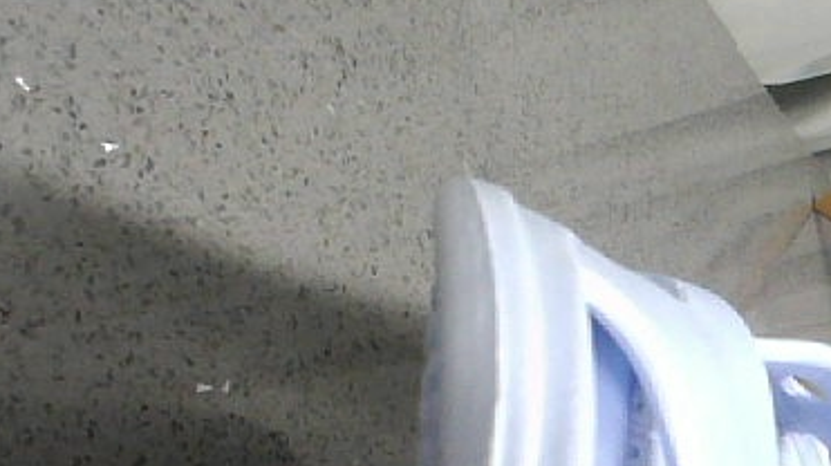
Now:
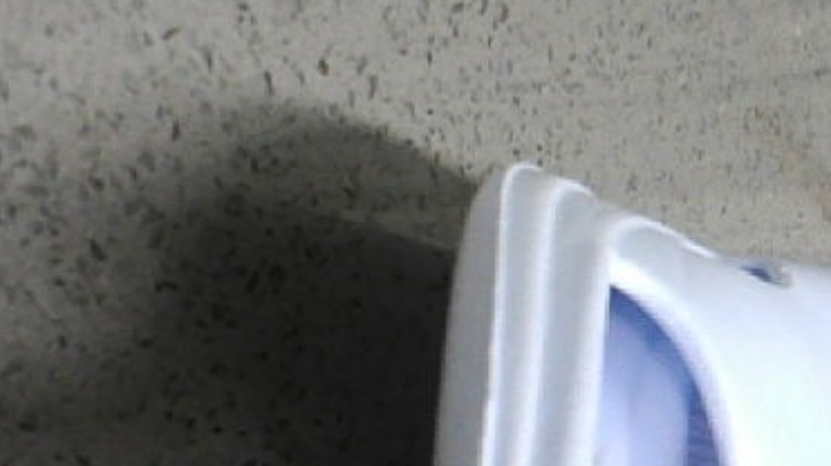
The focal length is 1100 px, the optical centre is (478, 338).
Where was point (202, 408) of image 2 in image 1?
out of view
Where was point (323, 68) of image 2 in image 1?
out of view
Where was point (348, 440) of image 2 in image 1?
out of view
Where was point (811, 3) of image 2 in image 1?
[479, 143]
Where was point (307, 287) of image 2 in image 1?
out of view
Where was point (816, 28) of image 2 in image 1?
[487, 162]
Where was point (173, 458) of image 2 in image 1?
out of view
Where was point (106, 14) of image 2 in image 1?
out of view
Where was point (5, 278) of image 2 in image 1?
out of view
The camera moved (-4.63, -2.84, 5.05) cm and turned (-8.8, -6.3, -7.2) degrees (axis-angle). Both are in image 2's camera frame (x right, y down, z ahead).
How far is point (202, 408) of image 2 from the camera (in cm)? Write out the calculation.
Match in image 1: out of view, so can't triangulate
Estimated depth ≈ 15.8 cm
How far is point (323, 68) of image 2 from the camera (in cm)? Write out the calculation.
Match in image 1: out of view, so can't triangulate
Estimated depth ≈ 17.5 cm
